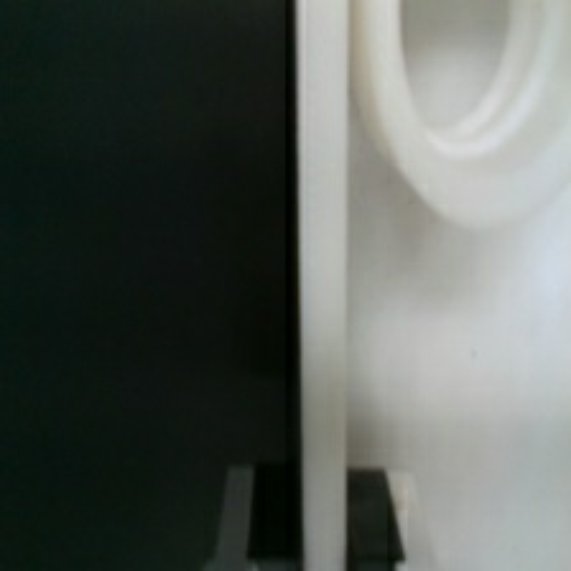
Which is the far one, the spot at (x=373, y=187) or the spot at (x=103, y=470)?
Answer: spot at (x=103, y=470)
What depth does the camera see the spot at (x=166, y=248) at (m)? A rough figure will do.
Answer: 0.09
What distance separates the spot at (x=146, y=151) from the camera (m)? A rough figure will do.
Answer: 0.09
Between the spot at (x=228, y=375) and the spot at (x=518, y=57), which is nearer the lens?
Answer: spot at (x=518, y=57)
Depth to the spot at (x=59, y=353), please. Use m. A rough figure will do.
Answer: 0.10
